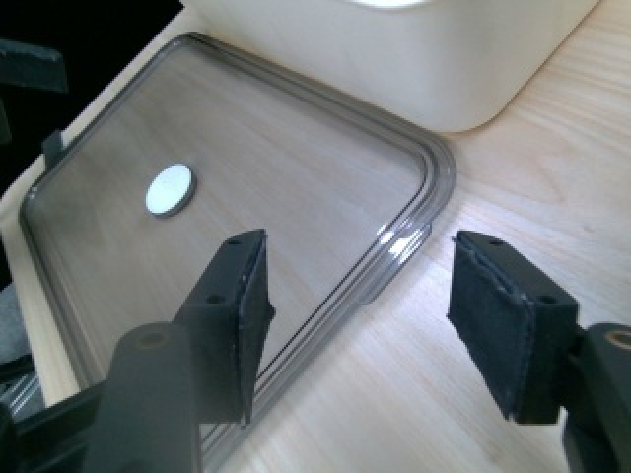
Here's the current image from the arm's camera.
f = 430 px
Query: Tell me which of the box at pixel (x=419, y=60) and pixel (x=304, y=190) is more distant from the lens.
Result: Pixel (x=304, y=190), by depth.
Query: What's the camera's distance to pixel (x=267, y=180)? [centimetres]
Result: Depth: 23.6 centimetres.
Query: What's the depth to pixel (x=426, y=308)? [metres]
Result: Maybe 0.165 metres.
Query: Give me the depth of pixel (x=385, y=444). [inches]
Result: It's about 5.9 inches away.
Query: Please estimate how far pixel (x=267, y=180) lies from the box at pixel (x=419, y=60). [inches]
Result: approx 4.3 inches
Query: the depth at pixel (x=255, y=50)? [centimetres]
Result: I'd estimate 29.0 centimetres.
